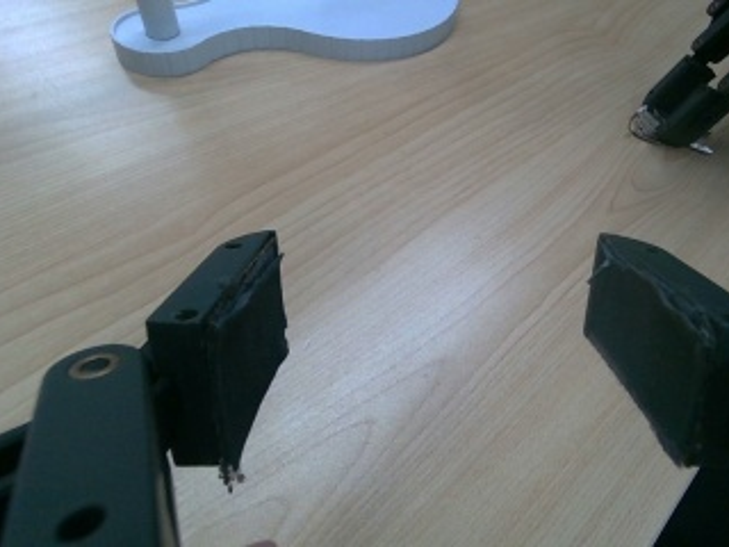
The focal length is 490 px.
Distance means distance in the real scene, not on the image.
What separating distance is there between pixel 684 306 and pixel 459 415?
0.421 feet

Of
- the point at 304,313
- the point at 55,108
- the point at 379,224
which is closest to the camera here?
the point at 304,313

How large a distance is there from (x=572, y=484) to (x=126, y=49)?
32.5 cm

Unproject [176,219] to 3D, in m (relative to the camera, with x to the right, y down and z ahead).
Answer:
(-0.088, -0.025, 0.241)

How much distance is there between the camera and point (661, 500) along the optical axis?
0.576ft

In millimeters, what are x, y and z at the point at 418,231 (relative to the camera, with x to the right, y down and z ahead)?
(27, -21, 246)

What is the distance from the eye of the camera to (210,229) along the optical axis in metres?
0.239

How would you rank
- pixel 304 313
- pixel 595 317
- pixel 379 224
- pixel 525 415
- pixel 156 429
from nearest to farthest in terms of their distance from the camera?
pixel 156 429 < pixel 595 317 < pixel 525 415 < pixel 304 313 < pixel 379 224

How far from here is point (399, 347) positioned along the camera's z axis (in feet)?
0.682

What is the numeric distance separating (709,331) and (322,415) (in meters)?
0.145

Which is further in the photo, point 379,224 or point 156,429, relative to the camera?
point 379,224

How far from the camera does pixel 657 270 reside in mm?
85

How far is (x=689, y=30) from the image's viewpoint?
404 millimetres

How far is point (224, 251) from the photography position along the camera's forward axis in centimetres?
9.8

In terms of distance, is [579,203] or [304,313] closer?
[304,313]

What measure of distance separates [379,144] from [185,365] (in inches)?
8.97

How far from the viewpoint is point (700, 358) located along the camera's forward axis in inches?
2.74

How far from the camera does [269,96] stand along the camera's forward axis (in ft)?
0.991

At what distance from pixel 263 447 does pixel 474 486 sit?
78mm

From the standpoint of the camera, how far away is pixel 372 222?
24.8cm

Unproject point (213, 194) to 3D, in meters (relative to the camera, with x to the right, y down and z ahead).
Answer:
(-0.075, -0.039, 0.252)

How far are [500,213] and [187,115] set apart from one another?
0.600 feet

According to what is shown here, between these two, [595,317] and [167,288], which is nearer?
[595,317]
